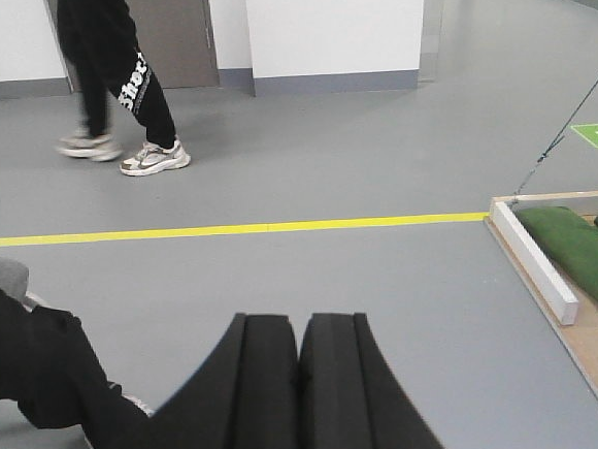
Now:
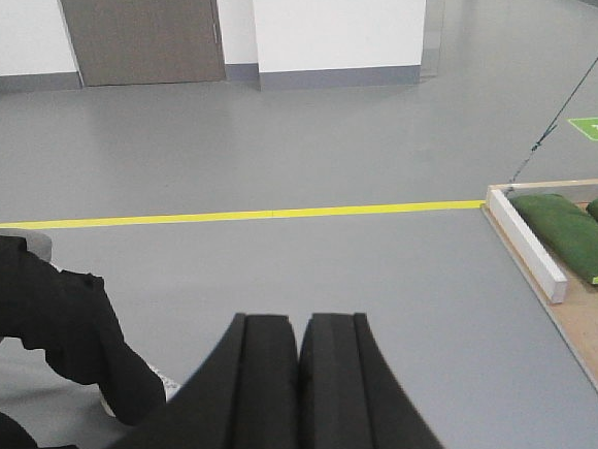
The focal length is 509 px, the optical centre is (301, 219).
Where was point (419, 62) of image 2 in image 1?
[417, 66]
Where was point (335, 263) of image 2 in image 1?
[333, 281]
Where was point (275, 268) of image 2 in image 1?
[271, 287]
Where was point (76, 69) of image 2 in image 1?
[65, 75]
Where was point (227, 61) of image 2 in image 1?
[220, 66]
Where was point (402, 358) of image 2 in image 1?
[406, 387]
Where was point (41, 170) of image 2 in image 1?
[27, 182]
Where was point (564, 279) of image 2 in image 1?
[575, 300]
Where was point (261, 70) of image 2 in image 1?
[255, 76]
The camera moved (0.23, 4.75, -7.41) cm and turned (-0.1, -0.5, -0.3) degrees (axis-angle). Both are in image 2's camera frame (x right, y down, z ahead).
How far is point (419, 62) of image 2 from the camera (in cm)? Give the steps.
In image 1: (417, 66)
Lens distortion: small
Corrected for the turn = (417, 66) rotated by (0.1, 0.5, 0.3) degrees = (423, 65)
Parallax in x = 423 - 419 = 4 px, too small to triangulate
Depth ~ 300.7 cm
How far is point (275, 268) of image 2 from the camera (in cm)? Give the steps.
In image 1: (271, 287)
Lens distortion: small
Corrected for the turn = (271, 287) rotated by (0.1, 0.5, 0.3) degrees = (275, 286)
Parallax in y = 286 - 268 = 18 px
Pixels from centre = 286 - 219 = 67 px
Depth = (focal length * move down - pixels from centre * move ahead) / parallax = (509 * 4.75 - 67 * (-7.41)) / 18 = (2417.75 - (-496.47)) / 18 = 2914.22 / 18 = 161.9 cm
